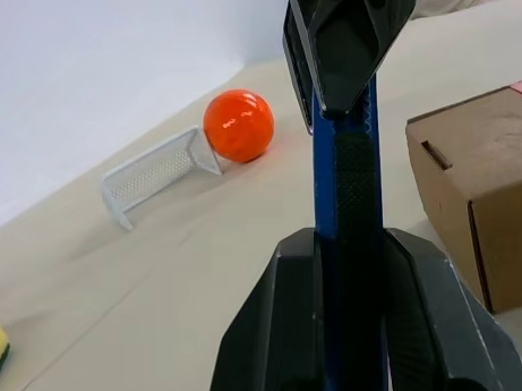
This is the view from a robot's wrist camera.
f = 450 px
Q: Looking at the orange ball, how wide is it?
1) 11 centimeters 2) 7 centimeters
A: 2
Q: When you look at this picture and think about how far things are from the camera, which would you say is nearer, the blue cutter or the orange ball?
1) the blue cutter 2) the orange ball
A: 1
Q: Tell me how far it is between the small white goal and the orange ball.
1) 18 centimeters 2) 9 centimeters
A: 2
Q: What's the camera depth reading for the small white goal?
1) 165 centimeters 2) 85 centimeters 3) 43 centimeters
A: 3
